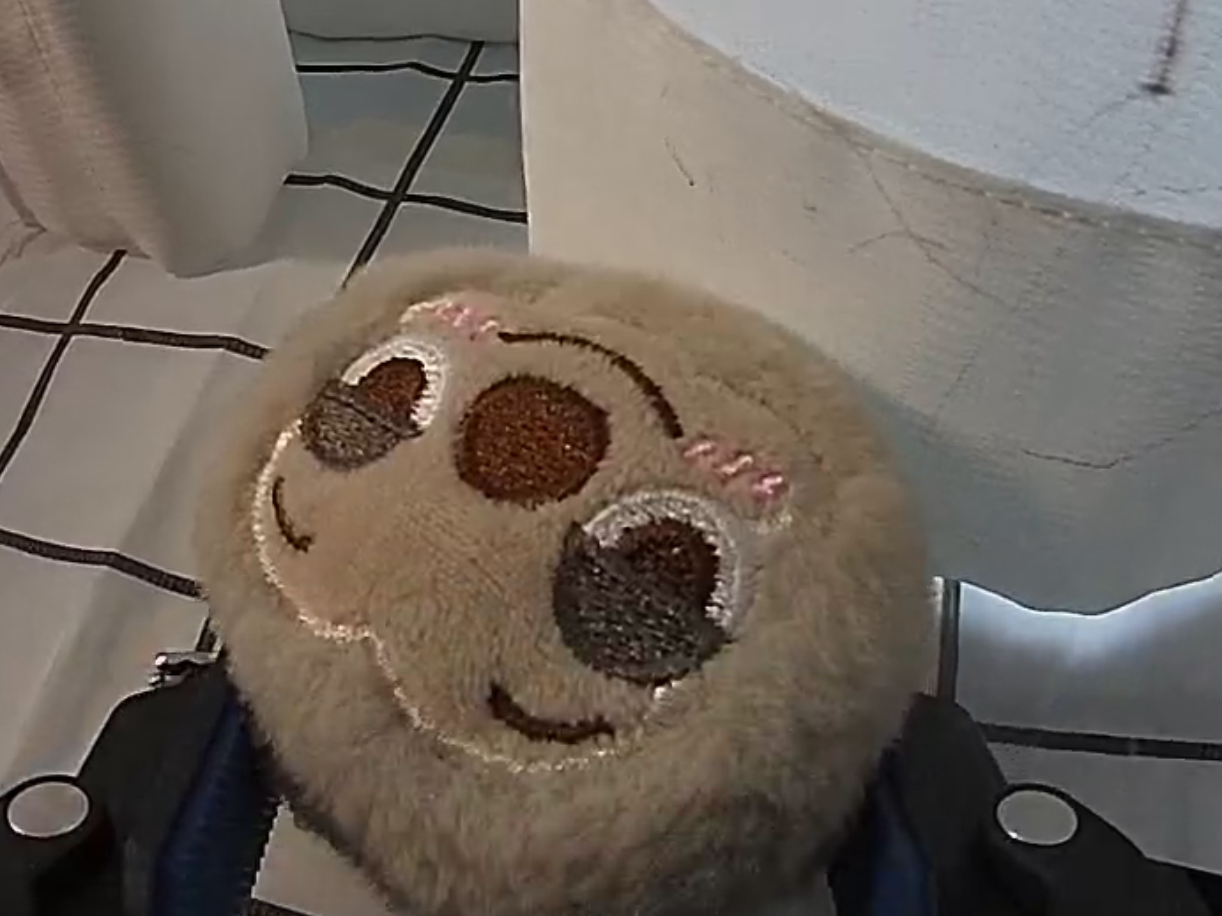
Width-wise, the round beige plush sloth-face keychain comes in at 5.9 cm.
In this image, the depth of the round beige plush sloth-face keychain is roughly 8.3 cm.
